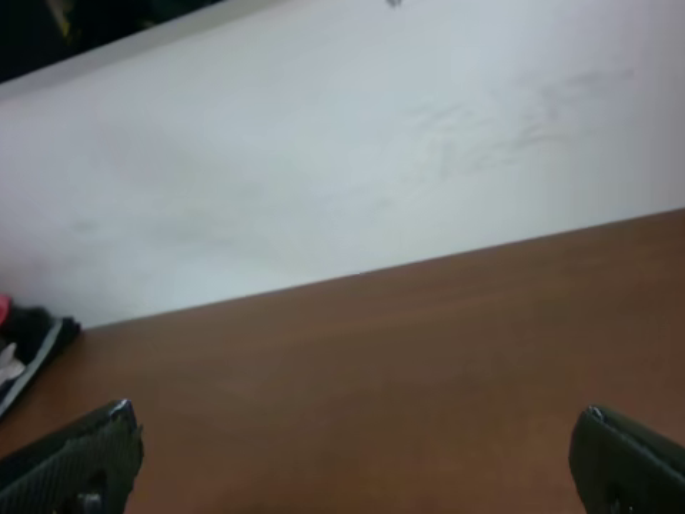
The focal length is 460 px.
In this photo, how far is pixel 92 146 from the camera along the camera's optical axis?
0.654 meters

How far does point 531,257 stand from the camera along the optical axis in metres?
0.575

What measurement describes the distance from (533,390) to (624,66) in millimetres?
385

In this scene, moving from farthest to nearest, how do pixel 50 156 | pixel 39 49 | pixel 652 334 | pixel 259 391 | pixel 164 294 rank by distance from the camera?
1. pixel 164 294
2. pixel 50 156
3. pixel 39 49
4. pixel 259 391
5. pixel 652 334

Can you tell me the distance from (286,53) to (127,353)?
1.546 ft

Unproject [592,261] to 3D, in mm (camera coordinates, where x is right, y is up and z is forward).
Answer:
(290, -6, 526)

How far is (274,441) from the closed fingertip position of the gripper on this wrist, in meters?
0.366

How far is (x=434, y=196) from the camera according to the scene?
614 millimetres

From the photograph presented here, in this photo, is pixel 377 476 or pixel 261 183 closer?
pixel 377 476

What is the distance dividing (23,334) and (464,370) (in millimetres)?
674

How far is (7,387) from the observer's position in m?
0.647

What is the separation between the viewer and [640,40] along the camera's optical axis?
1.630 ft

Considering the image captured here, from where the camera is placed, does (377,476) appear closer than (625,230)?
Yes

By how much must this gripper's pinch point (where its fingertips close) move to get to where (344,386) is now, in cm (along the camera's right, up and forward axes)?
(0.0, -9.6, 37.4)

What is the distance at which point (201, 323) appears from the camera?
689 mm

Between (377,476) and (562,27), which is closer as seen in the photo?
(377,476)

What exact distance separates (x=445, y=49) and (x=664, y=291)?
1.149 ft

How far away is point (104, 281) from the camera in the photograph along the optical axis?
762 millimetres

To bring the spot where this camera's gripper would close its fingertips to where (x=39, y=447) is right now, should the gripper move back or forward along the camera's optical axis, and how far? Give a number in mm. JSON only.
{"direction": "back", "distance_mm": 24}

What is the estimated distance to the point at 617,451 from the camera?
7.8 cm

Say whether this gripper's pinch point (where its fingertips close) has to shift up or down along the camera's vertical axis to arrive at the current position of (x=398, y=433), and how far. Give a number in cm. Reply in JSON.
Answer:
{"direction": "down", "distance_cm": 11.5}

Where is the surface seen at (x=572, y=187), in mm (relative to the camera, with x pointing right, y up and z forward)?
(295, 88, 581)

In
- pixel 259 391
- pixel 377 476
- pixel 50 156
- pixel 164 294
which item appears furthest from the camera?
pixel 164 294

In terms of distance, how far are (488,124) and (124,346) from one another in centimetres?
60.1

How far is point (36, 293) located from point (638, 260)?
90.0cm

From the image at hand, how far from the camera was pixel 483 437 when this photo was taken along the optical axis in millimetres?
362

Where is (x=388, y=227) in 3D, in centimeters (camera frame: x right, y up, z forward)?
(6.5, 4.1, 64.4)
